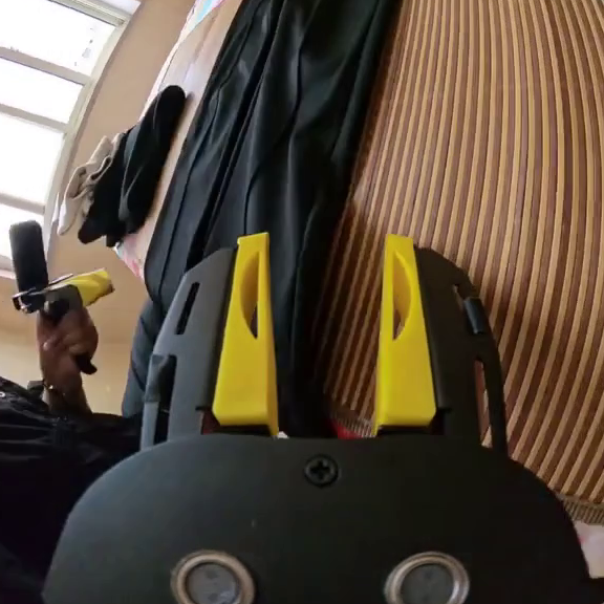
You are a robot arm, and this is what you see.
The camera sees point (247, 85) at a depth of 306 mm.
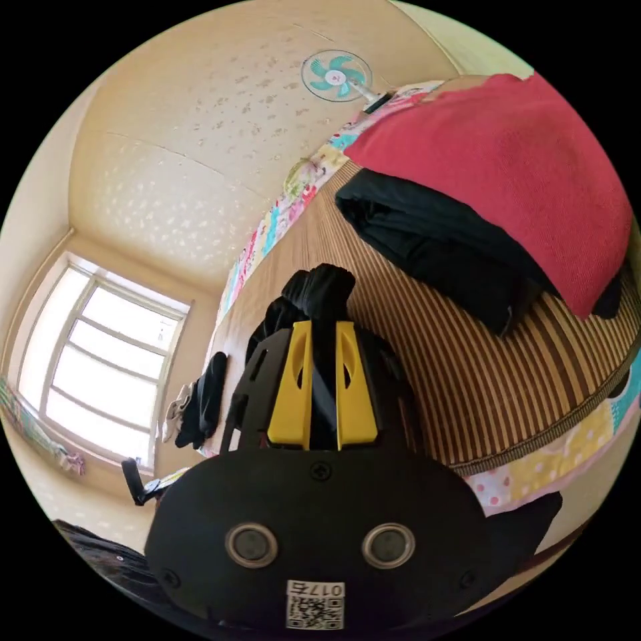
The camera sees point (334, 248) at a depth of 381 mm.
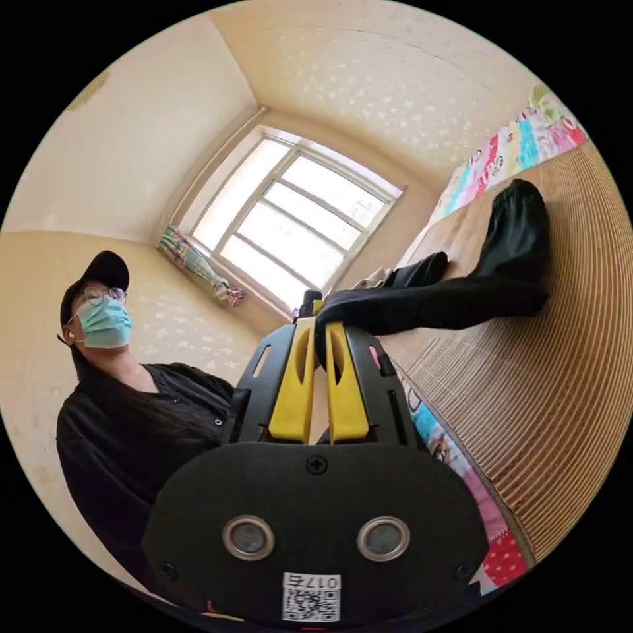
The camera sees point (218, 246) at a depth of 2041 mm.
